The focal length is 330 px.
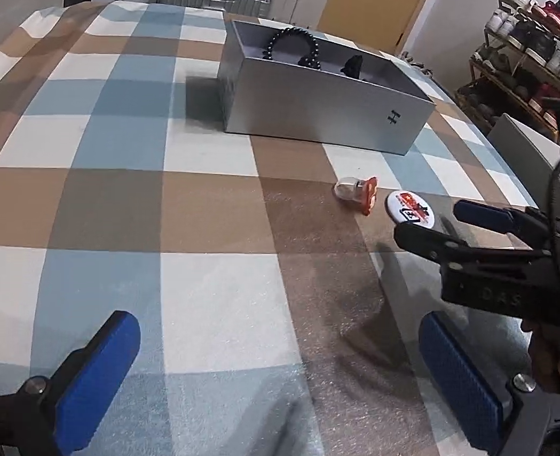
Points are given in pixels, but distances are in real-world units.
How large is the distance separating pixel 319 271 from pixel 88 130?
0.188 m

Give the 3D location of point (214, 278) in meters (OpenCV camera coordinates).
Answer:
(-0.033, 0.025, 0.162)

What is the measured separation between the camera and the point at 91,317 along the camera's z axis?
12.8cm

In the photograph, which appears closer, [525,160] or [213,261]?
[213,261]

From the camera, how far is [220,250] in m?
0.174

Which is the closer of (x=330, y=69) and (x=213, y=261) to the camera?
(x=213, y=261)

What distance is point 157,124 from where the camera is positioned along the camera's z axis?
0.226 metres

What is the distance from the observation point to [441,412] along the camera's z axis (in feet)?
0.477

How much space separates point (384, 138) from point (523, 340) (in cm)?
21.5

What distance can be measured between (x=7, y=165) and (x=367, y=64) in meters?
0.343

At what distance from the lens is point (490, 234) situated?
0.271 meters

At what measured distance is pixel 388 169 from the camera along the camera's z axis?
0.916 ft

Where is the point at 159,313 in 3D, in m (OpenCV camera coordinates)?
(-0.056, 0.040, 0.141)

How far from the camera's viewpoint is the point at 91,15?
33.0 cm

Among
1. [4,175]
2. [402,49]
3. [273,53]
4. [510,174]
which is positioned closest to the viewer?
[4,175]

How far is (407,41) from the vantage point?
2069 millimetres

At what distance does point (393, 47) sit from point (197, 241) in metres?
2.565

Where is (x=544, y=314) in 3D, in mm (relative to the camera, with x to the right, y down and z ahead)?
(124, 41, 114)

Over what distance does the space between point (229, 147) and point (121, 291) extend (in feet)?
0.437

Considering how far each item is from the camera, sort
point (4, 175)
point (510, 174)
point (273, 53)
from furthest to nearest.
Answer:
1. point (510, 174)
2. point (273, 53)
3. point (4, 175)

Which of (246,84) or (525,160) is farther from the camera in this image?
(525,160)

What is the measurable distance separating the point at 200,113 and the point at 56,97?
0.132 m

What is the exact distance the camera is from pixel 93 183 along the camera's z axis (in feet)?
0.573
